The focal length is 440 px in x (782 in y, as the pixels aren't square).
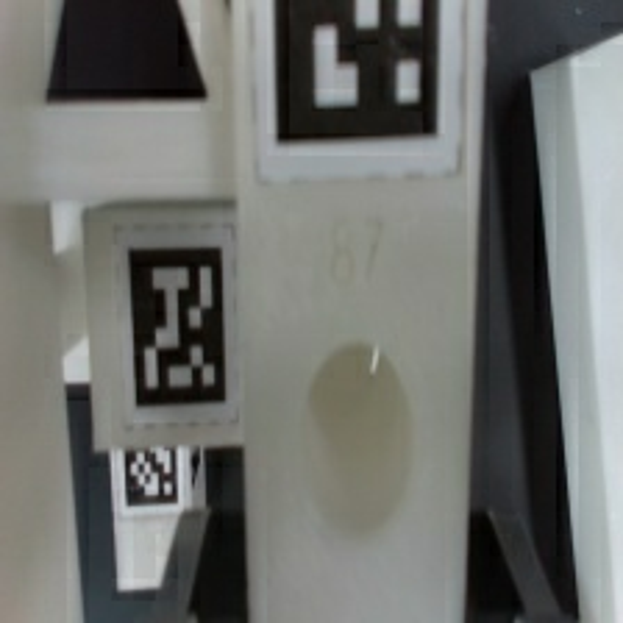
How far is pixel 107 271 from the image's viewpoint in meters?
0.096

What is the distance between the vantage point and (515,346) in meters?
0.203

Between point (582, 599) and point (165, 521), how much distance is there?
0.643 ft

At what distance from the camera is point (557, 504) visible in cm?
21.2

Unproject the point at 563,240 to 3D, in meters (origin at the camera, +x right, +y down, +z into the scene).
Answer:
(0.104, -0.016, 0.185)

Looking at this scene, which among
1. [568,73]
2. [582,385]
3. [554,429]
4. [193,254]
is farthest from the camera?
[554,429]

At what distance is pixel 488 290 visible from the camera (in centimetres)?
20.0

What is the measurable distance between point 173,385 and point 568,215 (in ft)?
0.521

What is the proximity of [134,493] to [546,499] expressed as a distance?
7.35 inches

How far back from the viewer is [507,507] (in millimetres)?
212

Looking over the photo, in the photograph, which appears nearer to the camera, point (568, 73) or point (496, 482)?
point (568, 73)

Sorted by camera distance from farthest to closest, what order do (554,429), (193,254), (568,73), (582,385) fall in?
(554,429) > (582,385) > (568,73) > (193,254)

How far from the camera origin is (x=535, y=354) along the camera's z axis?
204 millimetres

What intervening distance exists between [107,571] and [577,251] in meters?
0.224

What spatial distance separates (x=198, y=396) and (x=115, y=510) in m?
0.099

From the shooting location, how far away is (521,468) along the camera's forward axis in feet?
0.689

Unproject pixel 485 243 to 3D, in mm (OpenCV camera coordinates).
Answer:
(76, -16, 198)

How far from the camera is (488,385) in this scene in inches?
8.07

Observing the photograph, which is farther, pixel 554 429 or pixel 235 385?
pixel 554 429

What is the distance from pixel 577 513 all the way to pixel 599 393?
4.9 cm

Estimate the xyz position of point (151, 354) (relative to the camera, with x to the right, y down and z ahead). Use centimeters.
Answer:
(-3.7, 0.6, 9.8)

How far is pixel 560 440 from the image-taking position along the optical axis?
0.686 feet
